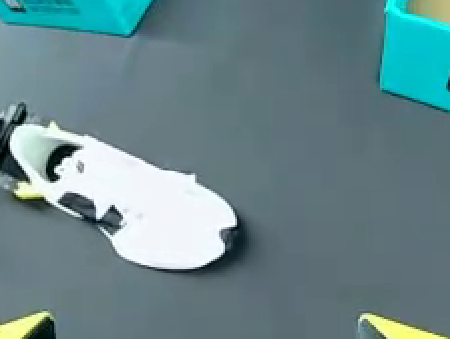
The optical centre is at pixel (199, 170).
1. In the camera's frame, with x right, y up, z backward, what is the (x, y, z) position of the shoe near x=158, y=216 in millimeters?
(-54, -50, -444)
